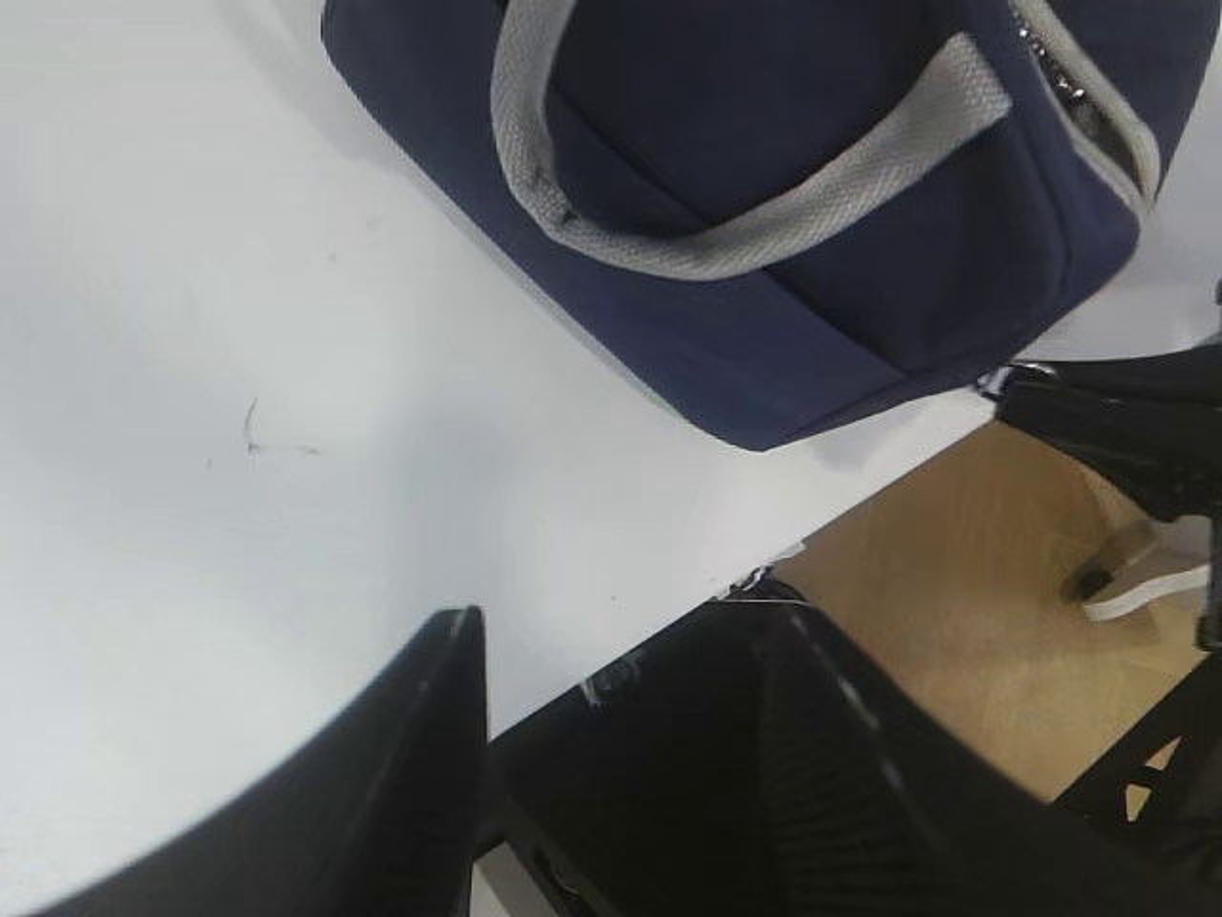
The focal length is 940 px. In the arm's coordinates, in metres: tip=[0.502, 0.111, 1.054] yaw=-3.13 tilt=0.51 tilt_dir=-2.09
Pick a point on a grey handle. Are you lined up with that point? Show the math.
Grey handle: pixel (957, 100)
Where the gripper would land: (440, 555)
Offset right in the picture ≈ 0.091 m
Offset up in the picture ≈ 0.114 m
Picture right, in the arm's axes = (cos(yaw), sin(yaw)) = (cos(-3.13), sin(-3.13)) = (-1.000, -0.012)
Picture up, in the arm's axes = (-sin(yaw), cos(yaw)) = (0.012, -1.000)
Move = offset right * picture right + offset up * picture up = 0.091 * (-1.000, -0.012) + 0.114 * (0.012, -1.000) = (-0.090, -0.115) m
Target = tip + move = (0.502, 0.111) + (-0.090, -0.115) = (0.412, -0.004) m
Length of the move = sqrt((-0.090)^2 + (-0.115)^2) = 0.146 m
Lined up (within 0.02 m)? 0.146 >= 0.02, so no
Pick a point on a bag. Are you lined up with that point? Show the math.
Bag: pixel (812, 209)
Where the gripper would land: (440, 555)
Offset right in the picture ≈ 0.075 m
Offset up in the picture ≈ 0.098 m
Picture right, in the arm's axes = (cos(yaw), sin(yaw)) = (cos(-3.13), sin(-3.13)) = (-1.000, -0.012)
Picture up, in the arm's axes = (-sin(yaw), cos(yaw)) = (0.012, -1.000)
Move = offset right * picture right + offset up * picture up = 0.075 * (-1.000, -0.012) + 0.098 * (0.012, -1.000) = (-0.074, -0.099) m
Target = tip + move = (0.502, 0.111) + (-0.074, -0.099) = (0.428, 0.012) m
Length of the move = sqrt((-0.074)^2 + (-0.099)^2) = 0.124 m
Lined up (within 0.02 m)? 0.124 >= 0.02, so no
